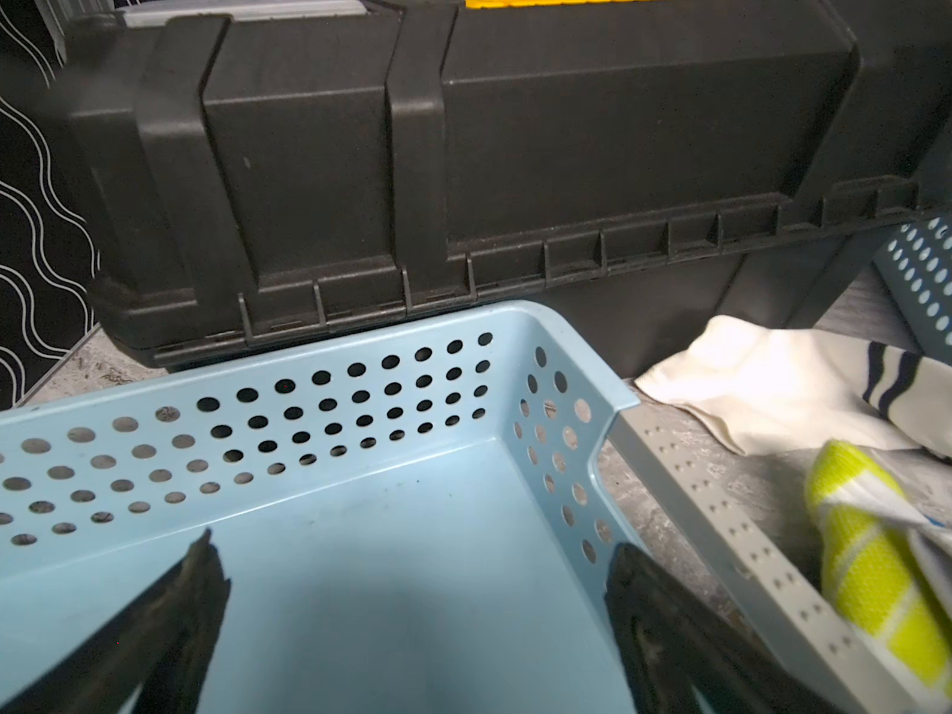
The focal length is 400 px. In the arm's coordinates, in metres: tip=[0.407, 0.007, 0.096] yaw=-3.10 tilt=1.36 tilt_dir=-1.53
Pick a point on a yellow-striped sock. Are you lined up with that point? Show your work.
Yellow-striped sock: pixel (872, 561)
Spot straight below the gripper: (420, 679)
Error right in the image ≈ 0.167 m
Error up in the image ≈ 0.025 m
Image right, in the arm's axes = (cos(yaw), sin(yaw)) = (cos(-3.10), sin(-3.10)) = (-0.999, -0.042)
Image up, in the arm's axes = (-sin(yaw), cos(yaw)) = (0.042, -0.999)
Move = error right · image right + error up · image up = 0.167 · (-0.999, -0.042) + 0.025 · (0.042, -0.999) = (-0.166, -0.032) m
Target = tip + move = (0.407, 0.007) + (-0.166, -0.032) = (0.241, -0.025) m
Length of the move = √((-0.166)² + (-0.032)²) = 0.169 m
Lined up (within 0.02 m)? 0.169 ≥ 0.02, so no
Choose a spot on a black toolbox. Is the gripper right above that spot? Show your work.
Black toolbox: pixel (535, 156)
Spot straight below the gripper: (420, 679)
Error right in the image ≈ 0.042 m
Error up in the image ≈ 0.105 m
Image right, in the arm's axes = (cos(yaw), sin(yaw)) = (cos(-3.10), sin(-3.10)) = (-0.999, -0.042)
Image up, in the arm's axes = (-sin(yaw), cos(yaw)) = (0.042, -0.999)
Move = error right · image right + error up · image up = 0.042 · (-0.999, -0.042) + 0.105 · (0.042, -0.999) = (-0.038, -0.107) m
Target = tip + move = (0.407, 0.007) + (-0.038, -0.107) = (0.369, -0.100) m
Length of the move = √((-0.038)² + (-0.107)²) = 0.114 m
Lined up (within 0.02 m)? 0.114 ≥ 0.02, so no
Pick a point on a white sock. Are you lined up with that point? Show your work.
White sock: pixel (785, 385)
Spot straight below the gripper: (420, 679)
Error right in the image ≈ 0.217 m
Error up in the image ≈ 0.127 m
Image right, in the arm's axes = (cos(yaw), sin(yaw)) = (cos(-3.10), sin(-3.10)) = (-0.999, -0.042)
Image up, in the arm's axes = (-sin(yaw), cos(yaw)) = (0.042, -0.999)
Move = error right · image right + error up · image up = 0.217 · (-0.999, -0.042) + 0.127 · (0.042, -0.999) = (-0.211, -0.136) m
Target = tip + move = (0.407, 0.007) + (-0.211, -0.136) = (0.196, -0.129) m
Length of the move = √((-0.211)² + (-0.136)²) = 0.251 m
Lined up (within 0.02 m)? 0.251 ≥ 0.02, so no
